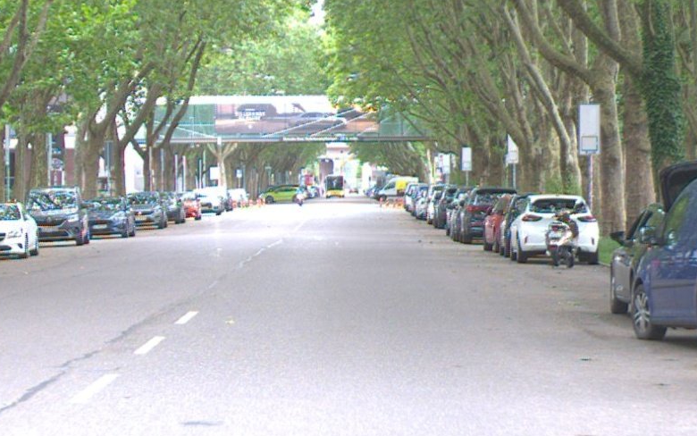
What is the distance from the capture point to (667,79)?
210 ft

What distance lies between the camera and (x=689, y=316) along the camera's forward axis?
104ft

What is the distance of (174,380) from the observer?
2487 cm

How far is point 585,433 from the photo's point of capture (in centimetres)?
2006
